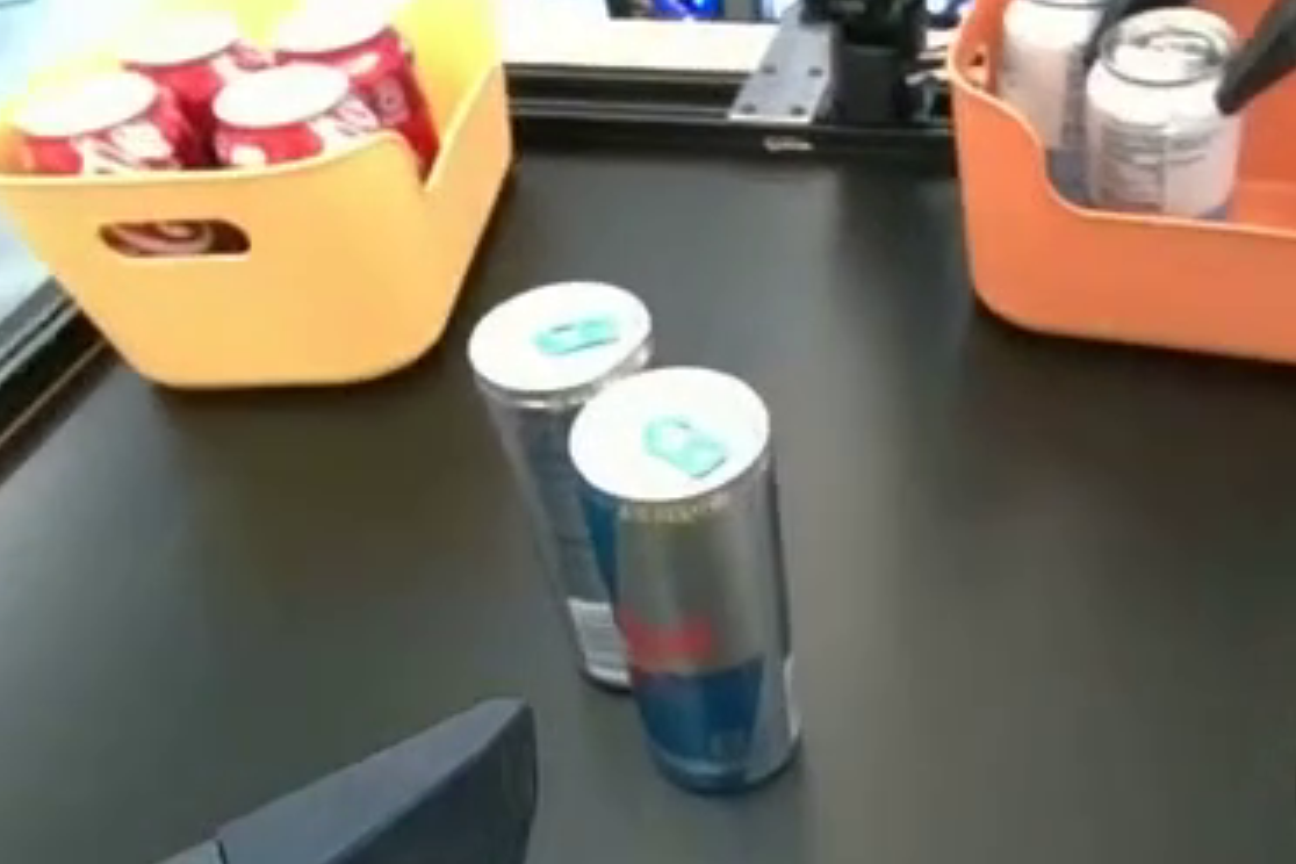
> For which would a laser rangefinder at the camera measure a longer light flight time: the silver-and-blue can near x=674, y=433 or the red can near x=294, y=113?
A) the red can
B) the silver-and-blue can
A
> If a caption for this image read 'the silver-and-blue can near x=674, y=433 is on the left, the red can near x=294, y=113 is on the right', would the caption contain an error?
A) yes
B) no
A
> If the image were rotated 180 degrees in its own plane, which side of the silver-and-blue can near x=674, y=433 would the silver can near x=1161, y=130 be on, right or left?
A) right
B) left
B
> Would nudging the red can near x=294, y=113 leftward in the camera's view give it more room from the silver can near x=1161, y=130?
A) no
B) yes
B
> Scanning the photo from top to bottom, do you reach the red can near x=294, y=113 before the silver-and-blue can near x=674, y=433?
A) yes
B) no
A
> If the photo is cropped starting at the upper edge, would the silver can near x=1161, y=130 be removed before the silver-and-blue can near x=674, y=433?
A) yes
B) no
A
